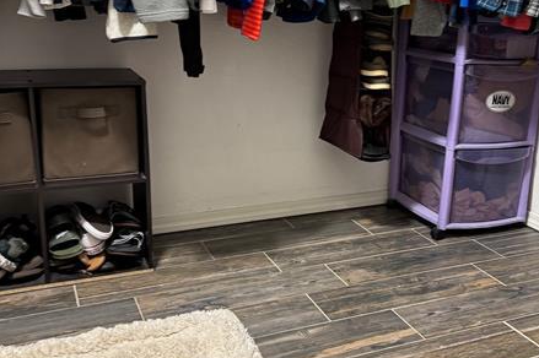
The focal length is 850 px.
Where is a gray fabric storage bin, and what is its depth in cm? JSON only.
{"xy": [89, 131], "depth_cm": 226.1}
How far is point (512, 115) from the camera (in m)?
2.719
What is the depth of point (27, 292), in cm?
223.2
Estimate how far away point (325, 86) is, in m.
2.823
